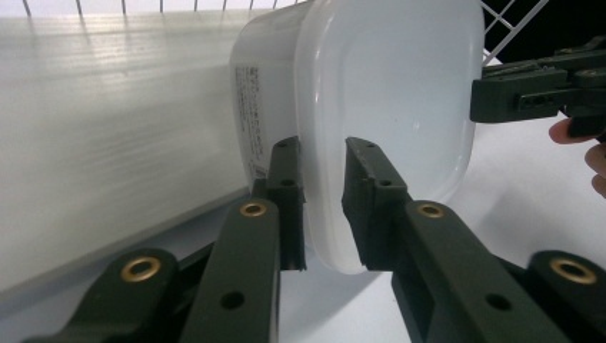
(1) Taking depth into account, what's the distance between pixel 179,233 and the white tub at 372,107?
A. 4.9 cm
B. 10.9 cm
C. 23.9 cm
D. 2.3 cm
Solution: B. 10.9 cm
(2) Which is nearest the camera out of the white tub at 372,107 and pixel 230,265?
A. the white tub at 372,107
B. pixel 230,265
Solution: B. pixel 230,265
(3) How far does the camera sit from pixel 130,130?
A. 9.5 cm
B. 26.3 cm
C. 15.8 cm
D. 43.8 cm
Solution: C. 15.8 cm
